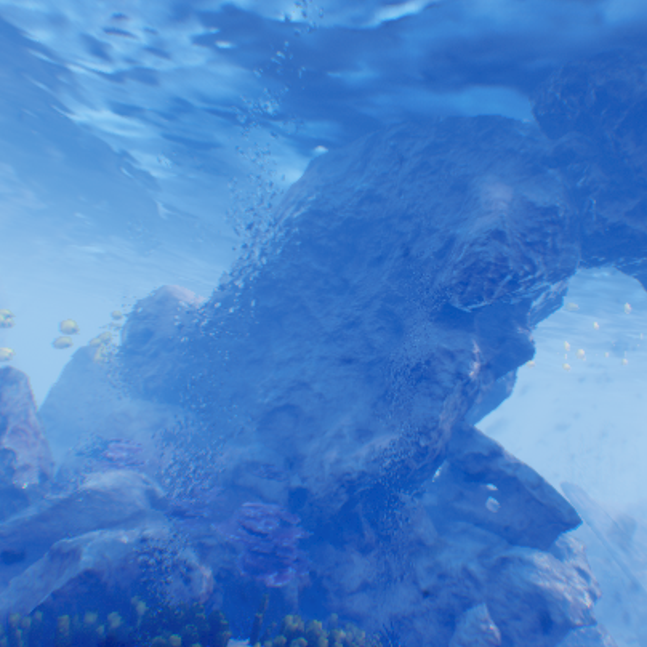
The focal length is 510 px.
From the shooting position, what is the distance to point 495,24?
29.7 feet

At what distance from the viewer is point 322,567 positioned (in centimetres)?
1091

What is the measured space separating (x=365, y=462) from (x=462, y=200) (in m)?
6.45

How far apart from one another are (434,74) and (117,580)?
11301 mm

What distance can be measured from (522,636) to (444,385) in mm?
5213

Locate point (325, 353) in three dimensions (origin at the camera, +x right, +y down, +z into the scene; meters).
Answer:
(0.15, 0.76, 13.60)

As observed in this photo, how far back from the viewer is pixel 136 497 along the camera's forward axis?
1177cm

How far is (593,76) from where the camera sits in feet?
30.3

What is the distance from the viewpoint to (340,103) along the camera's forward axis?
1262 cm

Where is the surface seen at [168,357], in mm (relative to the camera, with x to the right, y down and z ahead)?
(-4517, 1008, 16275)

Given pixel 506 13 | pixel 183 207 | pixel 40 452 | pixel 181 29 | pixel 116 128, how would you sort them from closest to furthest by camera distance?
pixel 506 13
pixel 181 29
pixel 40 452
pixel 116 128
pixel 183 207

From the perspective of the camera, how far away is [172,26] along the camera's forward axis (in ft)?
37.1

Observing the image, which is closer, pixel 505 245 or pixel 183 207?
pixel 505 245

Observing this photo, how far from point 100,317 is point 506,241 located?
68.6m

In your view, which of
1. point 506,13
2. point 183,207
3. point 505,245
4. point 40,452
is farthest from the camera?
point 183,207

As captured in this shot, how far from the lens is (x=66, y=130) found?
17513 mm

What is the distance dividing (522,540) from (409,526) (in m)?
2.52

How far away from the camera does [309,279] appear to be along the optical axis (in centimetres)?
1416

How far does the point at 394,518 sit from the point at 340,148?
10002 millimetres

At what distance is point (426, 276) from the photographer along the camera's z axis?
12272mm

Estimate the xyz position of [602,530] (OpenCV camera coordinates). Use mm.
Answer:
(11739, 8665, 20287)

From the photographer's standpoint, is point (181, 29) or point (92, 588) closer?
point (92, 588)

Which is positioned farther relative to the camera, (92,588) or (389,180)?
(389,180)
